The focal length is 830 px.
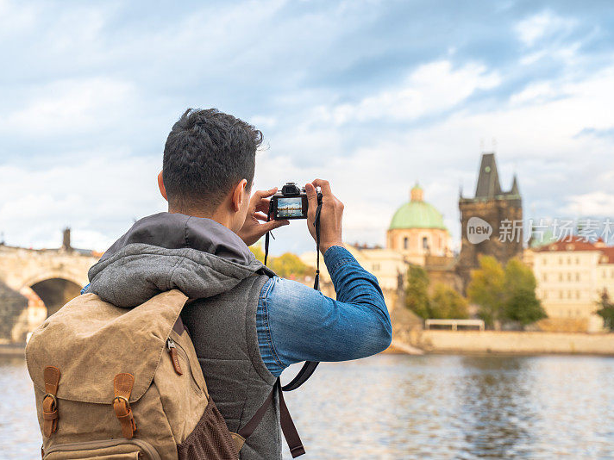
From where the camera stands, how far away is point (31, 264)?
39.5m

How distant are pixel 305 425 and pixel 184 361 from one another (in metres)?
14.8

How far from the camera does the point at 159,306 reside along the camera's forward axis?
1.31 meters

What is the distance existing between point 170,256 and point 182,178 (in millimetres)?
196

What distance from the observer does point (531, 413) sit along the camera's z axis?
61.4 feet

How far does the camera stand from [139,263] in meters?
1.38

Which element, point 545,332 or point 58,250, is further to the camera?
point 545,332

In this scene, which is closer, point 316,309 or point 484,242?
point 316,309

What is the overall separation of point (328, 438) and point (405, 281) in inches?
1971

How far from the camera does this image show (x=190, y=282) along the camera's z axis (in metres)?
1.34

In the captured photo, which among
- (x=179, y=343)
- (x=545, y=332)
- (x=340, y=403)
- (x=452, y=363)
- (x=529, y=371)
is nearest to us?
(x=179, y=343)

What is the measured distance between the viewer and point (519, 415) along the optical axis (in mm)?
18326

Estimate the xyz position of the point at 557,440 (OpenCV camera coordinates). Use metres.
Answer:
(4.40, 3.70, 14.53)

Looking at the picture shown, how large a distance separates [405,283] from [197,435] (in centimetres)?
6235

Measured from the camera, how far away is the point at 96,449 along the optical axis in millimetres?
1266

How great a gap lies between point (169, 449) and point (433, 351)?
5467 centimetres

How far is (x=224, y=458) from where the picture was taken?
136 cm

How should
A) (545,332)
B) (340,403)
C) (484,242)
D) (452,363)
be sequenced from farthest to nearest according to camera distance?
(484,242) → (545,332) → (452,363) → (340,403)

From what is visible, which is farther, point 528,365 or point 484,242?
point 484,242

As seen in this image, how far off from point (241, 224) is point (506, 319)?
60.5 m

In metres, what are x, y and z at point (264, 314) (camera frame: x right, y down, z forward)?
(-0.07, 0.14, 1.41)

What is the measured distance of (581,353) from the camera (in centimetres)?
5506

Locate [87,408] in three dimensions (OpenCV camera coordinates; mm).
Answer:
(-338, 275, 1279)
